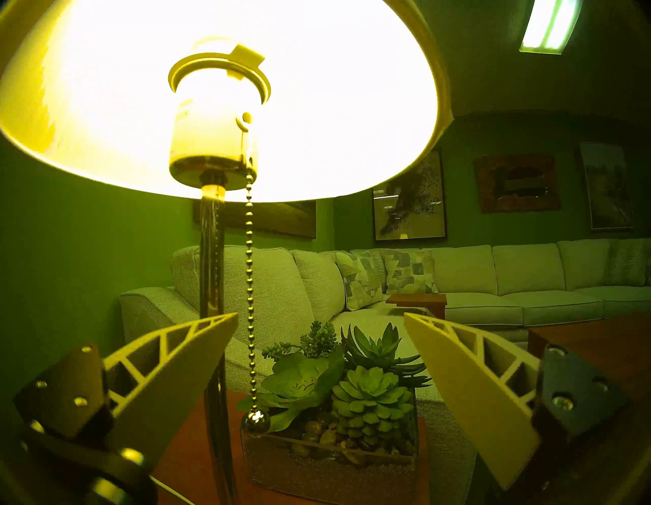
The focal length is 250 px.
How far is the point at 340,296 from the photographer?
1.653m

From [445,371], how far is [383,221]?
9.331 feet

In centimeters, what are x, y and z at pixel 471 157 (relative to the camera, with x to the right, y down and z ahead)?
(164.0, -101.2, 251.1)

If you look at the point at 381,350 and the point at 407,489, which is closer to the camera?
the point at 407,489

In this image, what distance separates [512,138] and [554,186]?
685 mm

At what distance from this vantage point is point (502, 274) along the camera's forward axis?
6.993ft

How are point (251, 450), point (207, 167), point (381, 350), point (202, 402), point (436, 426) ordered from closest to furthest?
point (207, 167), point (251, 450), point (381, 350), point (436, 426), point (202, 402)

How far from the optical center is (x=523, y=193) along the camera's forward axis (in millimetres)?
2321

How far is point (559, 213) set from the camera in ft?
7.171

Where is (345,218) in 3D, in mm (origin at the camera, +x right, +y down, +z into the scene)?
(293, -387, 2998)

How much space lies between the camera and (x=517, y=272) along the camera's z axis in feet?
6.826

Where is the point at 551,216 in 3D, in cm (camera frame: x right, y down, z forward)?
(241.4, -35.5, 222.0)

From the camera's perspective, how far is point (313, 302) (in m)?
1.300

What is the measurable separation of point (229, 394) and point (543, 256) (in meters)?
2.761

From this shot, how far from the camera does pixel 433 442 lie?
1.271 ft

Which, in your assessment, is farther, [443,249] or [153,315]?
[443,249]

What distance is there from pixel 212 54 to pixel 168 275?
0.968m

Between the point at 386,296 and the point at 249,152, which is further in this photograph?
the point at 386,296

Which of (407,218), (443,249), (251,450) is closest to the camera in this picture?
(251,450)

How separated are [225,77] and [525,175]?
3203 millimetres

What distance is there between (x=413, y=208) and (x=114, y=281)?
8.781ft

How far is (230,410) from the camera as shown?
427 millimetres

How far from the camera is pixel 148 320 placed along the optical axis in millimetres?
628
